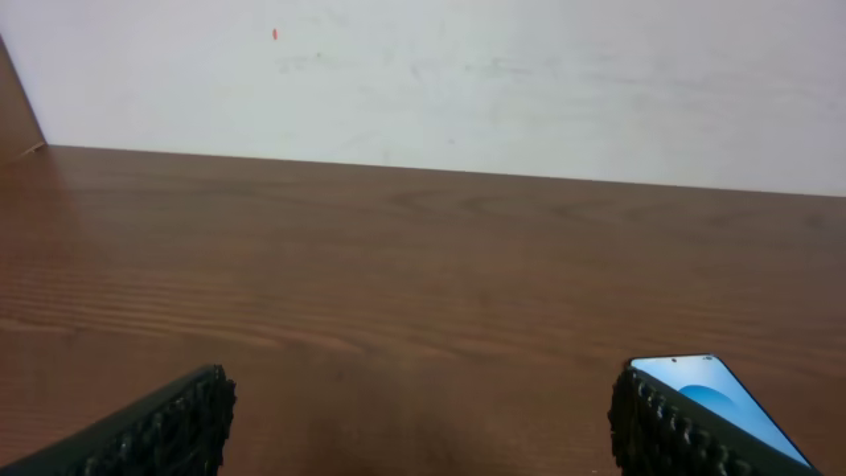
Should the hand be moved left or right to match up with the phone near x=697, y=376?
Right.
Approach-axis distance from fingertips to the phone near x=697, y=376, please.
6.3 in.
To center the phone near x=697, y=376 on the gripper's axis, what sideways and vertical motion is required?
7.7 in to the right; 5.9 in down.
